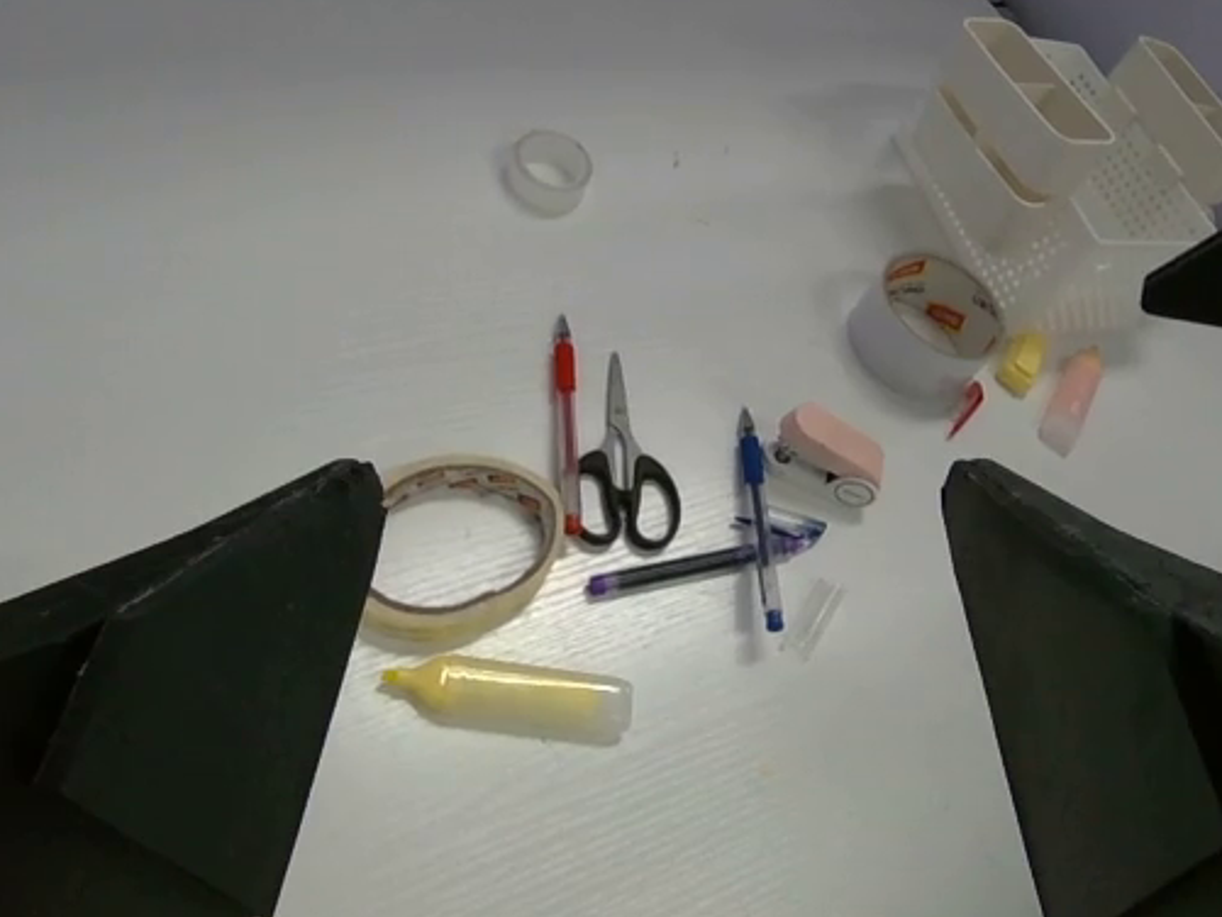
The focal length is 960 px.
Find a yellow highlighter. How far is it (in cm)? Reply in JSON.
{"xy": [513, 696], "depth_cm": 38.6}
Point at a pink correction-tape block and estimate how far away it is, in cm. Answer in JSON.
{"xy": [830, 449], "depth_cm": 48.8}
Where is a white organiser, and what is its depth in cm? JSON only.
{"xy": [1057, 140], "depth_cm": 54.0}
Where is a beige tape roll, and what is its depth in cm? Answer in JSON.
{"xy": [464, 542], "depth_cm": 42.8}
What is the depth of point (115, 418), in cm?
40.3
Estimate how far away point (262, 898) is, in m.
0.11
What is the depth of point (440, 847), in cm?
35.5
